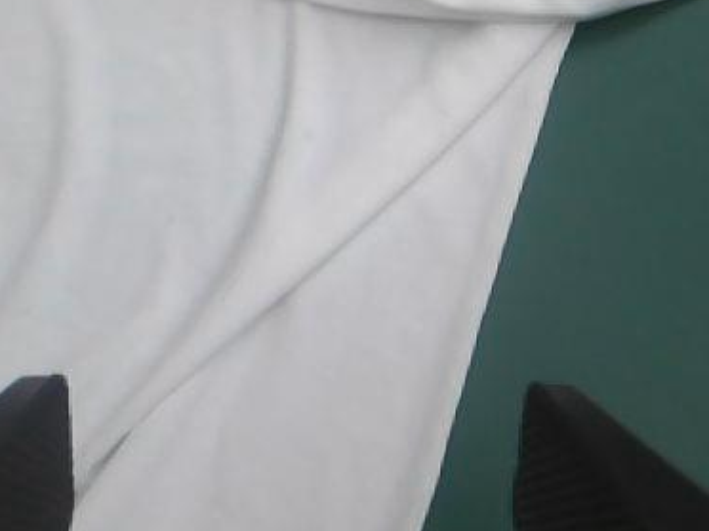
The surface at (58, 166) is how far from the camera? Reply in plain English. -> The camera is 37.8cm from the surface at (58, 166).
Need depth of the surface at (349, 396) from the camera. Reply in plain English. -> Its depth is about 35.8cm.
As seen in the photo, which lies farther from the camera: the surface at (580, 497) or the surface at (202, 303)? Reply in plain English. -> That's the surface at (202, 303).
What depth would a depth sensor at the camera report for the surface at (178, 286)? Reply in plain English. -> Roughly 36.9cm.
How far back from the lens is the surface at (414, 482)? Reply in plain English. -> I'd say 35.1cm.
Estimate the distance from the camera to the surface at (317, 88). Reply in plain English. -> Its depth is about 38.3cm.
How far apart are the surface at (317, 88) and the surface at (414, 482) in real space, point to point? Reply in plain English. -> roughly 15.9cm
